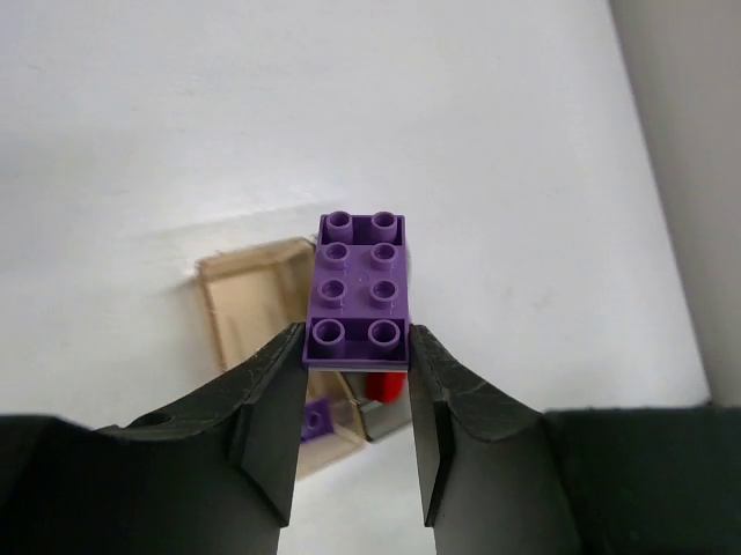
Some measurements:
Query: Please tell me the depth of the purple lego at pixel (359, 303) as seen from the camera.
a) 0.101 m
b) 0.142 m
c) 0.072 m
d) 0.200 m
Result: b
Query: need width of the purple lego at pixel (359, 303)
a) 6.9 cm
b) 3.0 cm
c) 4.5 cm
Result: b
